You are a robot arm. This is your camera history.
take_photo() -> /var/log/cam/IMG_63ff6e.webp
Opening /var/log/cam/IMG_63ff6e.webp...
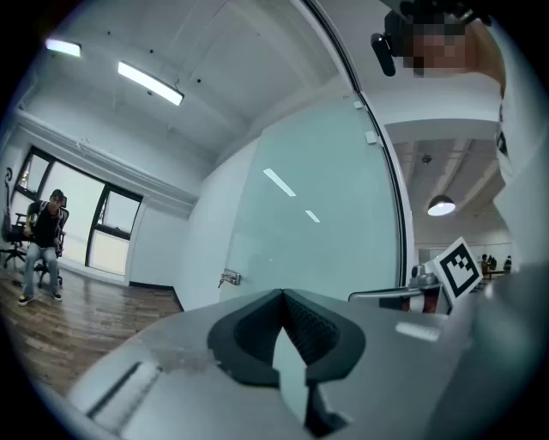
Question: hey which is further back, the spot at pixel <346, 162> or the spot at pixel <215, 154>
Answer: spot at pixel <215, 154>

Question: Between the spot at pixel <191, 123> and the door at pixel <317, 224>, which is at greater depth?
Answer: spot at pixel <191, 123>

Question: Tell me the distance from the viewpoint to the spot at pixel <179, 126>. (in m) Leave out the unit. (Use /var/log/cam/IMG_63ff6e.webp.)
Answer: 1.96

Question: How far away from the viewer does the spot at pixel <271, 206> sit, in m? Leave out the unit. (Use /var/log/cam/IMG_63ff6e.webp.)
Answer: 0.71

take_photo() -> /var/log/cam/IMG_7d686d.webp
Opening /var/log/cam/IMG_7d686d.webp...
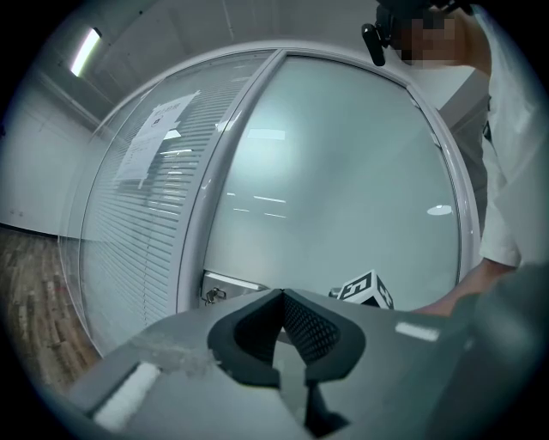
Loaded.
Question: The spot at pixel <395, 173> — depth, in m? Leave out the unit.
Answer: 0.68

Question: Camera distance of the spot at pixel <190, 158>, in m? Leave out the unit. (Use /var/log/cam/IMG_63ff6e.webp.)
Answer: 2.44

